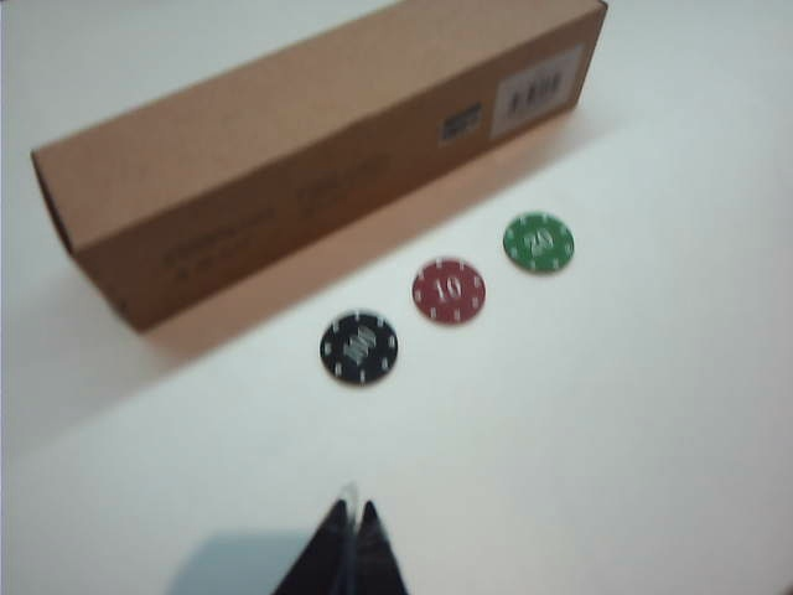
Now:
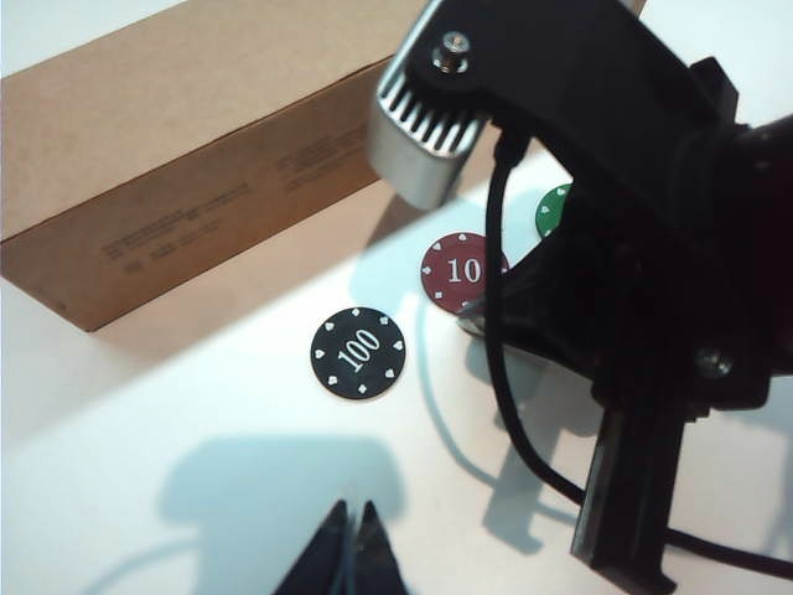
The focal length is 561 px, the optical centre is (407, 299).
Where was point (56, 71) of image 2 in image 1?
[129, 120]
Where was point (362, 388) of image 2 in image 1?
[362, 377]
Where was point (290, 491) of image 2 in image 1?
[302, 458]
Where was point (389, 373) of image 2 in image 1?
[384, 365]
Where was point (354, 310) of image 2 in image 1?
[356, 316]
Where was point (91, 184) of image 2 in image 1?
[157, 203]
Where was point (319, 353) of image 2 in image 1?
[327, 350]
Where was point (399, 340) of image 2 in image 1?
[393, 339]
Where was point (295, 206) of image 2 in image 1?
[310, 230]
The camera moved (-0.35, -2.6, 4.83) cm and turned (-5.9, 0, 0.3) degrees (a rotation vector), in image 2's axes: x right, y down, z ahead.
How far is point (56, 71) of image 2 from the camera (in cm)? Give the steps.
In image 1: (129, 120)
Lens distortion: small
Without the rotation = (129, 120) rotated by (5.9, 0, -0.3) degrees = (117, 55)
Shift in x = 117 - 56 = 61 px
Pixels from centre = 117 - 407 = -290 px
Depth = (focal length * move right - pixels from centre * move ahead) / shift = (561 * (-0.35) - (-290) * 4.83) / 61 = (-196.35 - (-1400.7)) / 61 = 1204.35 / 61 = 19.7 cm
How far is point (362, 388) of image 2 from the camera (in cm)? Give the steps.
In image 1: (362, 377)
Lens distortion: small
Without the rotation = (362, 377) rotated by (5.9, 0, -0.3) degrees = (363, 319)
Shift in y = 319 - 388 = -69 px
Pixels from centre = 319 - 299 = 20 px
Depth = (focal length * move down - pixels from centre * move ahead) / shift = (561 * (-2.6) - 20 * 4.83) / (-69) = (-1458.6 - 96.6) / (-69) = -1555.2 / (-69) = 22.5 cm
